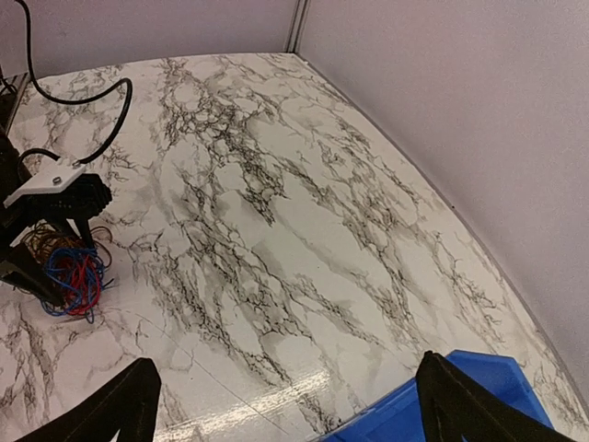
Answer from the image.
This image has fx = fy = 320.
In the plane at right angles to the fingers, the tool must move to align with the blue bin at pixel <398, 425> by 4.3 inches right and 8.3 inches down.
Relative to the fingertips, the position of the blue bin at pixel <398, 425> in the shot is lower.
